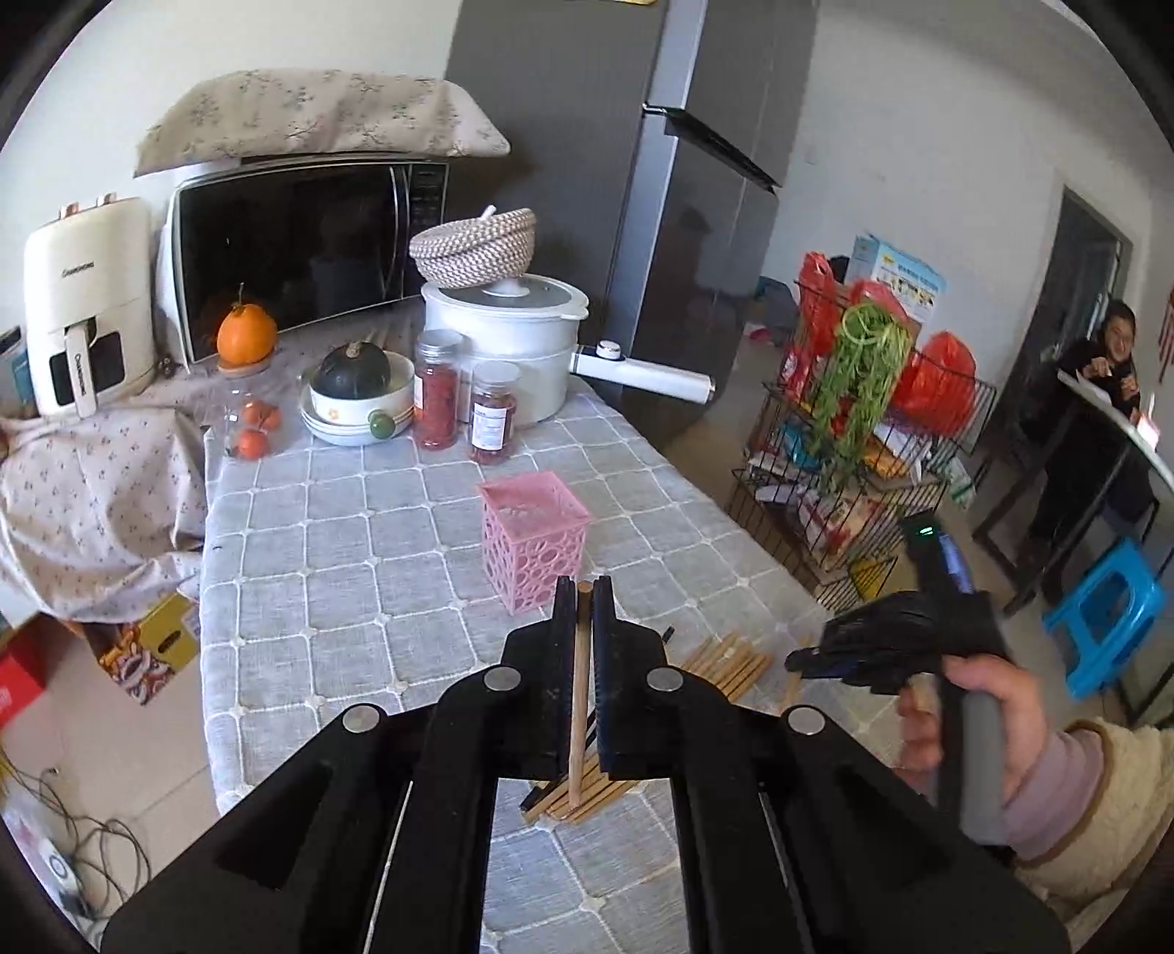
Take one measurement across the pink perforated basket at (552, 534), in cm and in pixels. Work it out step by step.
Actual span ≈ 12.0 cm
Edge pixels: (533, 473), (541, 604)
Span in pixels = √((541 - 533)² + (604 - 473)²) = 131 px
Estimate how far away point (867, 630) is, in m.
0.220
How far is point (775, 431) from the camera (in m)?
0.742
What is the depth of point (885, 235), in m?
1.967
